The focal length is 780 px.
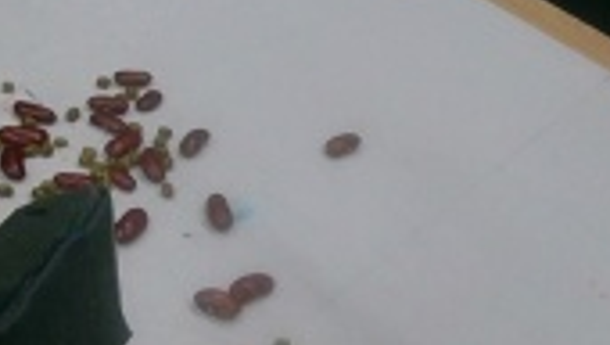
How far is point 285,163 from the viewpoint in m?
0.302

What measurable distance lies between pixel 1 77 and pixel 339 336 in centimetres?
16.3

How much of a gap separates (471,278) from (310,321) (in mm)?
69

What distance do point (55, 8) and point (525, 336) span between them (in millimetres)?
238

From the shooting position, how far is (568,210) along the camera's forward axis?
1.076ft

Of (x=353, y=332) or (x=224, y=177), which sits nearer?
(x=353, y=332)

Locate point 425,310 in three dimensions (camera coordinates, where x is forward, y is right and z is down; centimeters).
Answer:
(25.9, 4.0, 4.7)

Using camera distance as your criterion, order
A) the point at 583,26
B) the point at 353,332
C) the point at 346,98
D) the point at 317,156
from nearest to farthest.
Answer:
the point at 353,332
the point at 317,156
the point at 346,98
the point at 583,26

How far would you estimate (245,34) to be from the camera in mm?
370

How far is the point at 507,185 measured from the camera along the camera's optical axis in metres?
0.330

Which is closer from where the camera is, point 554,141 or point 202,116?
point 202,116

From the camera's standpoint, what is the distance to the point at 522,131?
36.8 cm

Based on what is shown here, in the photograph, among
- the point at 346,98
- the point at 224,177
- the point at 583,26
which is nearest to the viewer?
the point at 224,177

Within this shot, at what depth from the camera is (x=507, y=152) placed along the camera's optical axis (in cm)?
35.0

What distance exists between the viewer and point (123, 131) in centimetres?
29.0

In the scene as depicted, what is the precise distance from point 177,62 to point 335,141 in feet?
0.254

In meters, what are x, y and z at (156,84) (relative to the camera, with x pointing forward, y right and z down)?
(0.321, -0.060, -0.035)

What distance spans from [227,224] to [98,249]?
0.567 ft

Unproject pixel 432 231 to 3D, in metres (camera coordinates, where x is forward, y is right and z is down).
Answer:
(0.293, 0.048, 0.023)

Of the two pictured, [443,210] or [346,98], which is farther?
[346,98]

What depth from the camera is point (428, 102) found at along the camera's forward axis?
36.5cm

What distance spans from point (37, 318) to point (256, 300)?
0.560 ft

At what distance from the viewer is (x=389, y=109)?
352 millimetres
